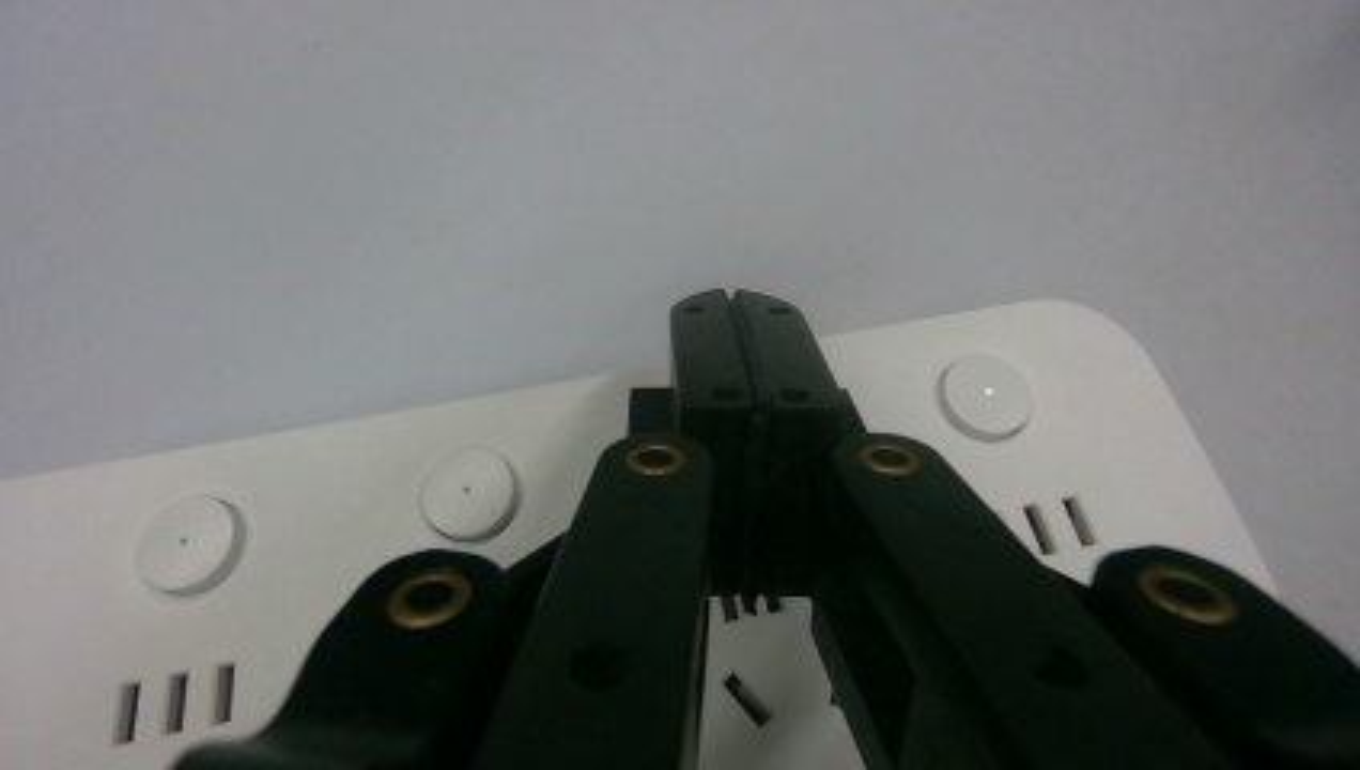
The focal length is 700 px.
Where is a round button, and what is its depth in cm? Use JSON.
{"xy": [983, 389], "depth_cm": 11.3}
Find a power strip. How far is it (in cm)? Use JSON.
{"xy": [190, 553], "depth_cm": 10.2}
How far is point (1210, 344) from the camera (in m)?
0.153
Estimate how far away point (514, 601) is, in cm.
6.5
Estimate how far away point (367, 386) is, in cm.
15.1
